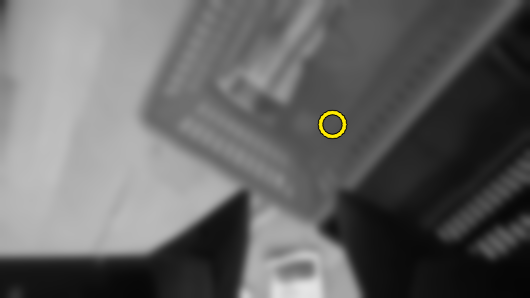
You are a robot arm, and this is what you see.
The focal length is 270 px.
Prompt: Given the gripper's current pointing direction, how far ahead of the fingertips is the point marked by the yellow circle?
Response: ~3.1 inches.

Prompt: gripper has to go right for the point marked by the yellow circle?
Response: Yes.

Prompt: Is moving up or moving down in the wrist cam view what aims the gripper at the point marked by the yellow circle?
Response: Up.

